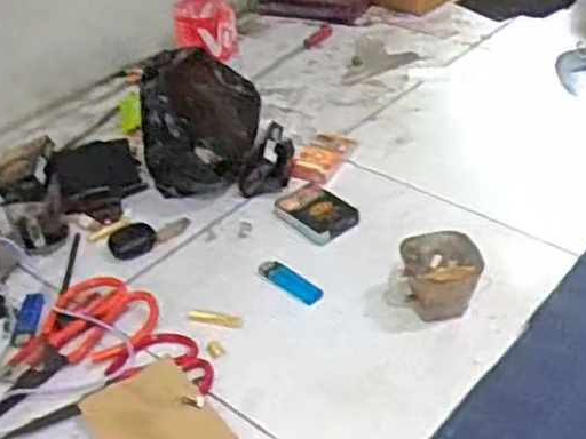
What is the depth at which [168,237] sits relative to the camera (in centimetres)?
97.8

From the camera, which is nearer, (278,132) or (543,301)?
(543,301)

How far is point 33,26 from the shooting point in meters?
1.089

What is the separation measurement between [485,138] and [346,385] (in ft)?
1.885

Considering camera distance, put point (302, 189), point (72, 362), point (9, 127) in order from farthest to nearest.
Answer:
point (9, 127) → point (302, 189) → point (72, 362)

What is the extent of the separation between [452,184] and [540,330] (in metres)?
0.475

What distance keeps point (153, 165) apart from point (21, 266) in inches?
8.32

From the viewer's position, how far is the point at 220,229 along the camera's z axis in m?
0.981

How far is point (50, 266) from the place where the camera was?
95.4cm

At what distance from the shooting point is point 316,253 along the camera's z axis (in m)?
0.934

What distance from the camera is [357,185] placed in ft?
3.398

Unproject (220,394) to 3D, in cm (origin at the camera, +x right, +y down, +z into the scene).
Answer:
(-7.0, 16.9, 79.4)

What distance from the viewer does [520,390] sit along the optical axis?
28.76 inches

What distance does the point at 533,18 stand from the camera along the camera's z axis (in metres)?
1.384

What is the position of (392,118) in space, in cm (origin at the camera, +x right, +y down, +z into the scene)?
(14.0, -14.4, 117.5)

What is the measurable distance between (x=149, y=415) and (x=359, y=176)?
0.446m

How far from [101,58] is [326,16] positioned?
431 millimetres

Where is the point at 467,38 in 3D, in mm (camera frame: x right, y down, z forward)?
(286, -297, 1361)

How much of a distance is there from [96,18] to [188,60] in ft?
0.892

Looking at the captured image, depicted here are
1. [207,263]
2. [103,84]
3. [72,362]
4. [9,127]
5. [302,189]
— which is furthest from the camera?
[103,84]

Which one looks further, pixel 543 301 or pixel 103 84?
pixel 103 84

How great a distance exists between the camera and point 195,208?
40.45 inches

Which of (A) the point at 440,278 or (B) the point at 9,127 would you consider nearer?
(A) the point at 440,278
